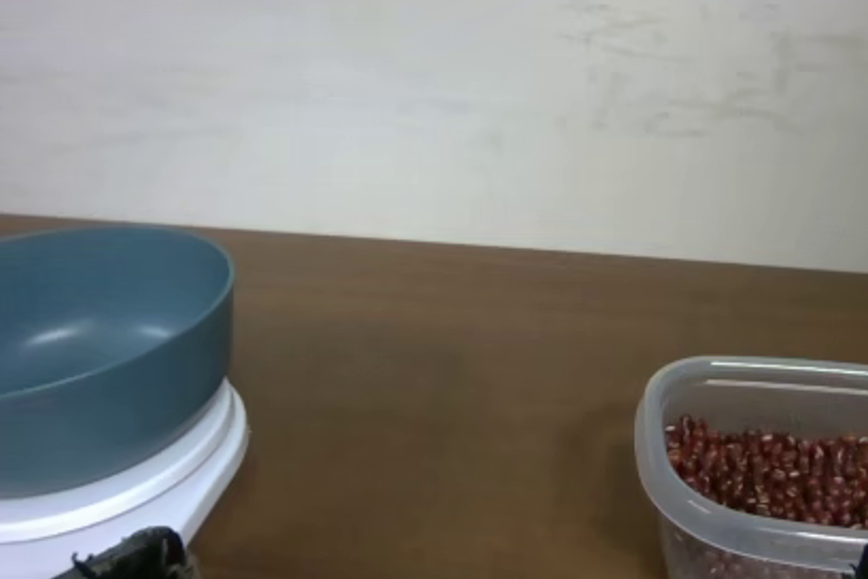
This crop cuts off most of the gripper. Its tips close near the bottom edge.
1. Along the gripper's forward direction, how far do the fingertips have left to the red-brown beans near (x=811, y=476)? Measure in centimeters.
approximately 18.0 cm
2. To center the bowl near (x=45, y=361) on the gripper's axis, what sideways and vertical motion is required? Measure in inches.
left by 10.3 in / down by 4.1 in
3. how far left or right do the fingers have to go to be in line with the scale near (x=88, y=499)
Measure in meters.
left by 0.188 m
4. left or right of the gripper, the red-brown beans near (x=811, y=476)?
right
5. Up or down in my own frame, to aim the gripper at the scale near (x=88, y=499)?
down
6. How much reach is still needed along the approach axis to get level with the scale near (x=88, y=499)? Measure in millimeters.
approximately 160 mm
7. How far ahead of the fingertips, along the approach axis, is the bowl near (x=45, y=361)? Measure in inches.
approximately 10.0 in
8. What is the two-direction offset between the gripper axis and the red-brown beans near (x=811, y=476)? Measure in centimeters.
right by 12.7 cm / down by 12.2 cm
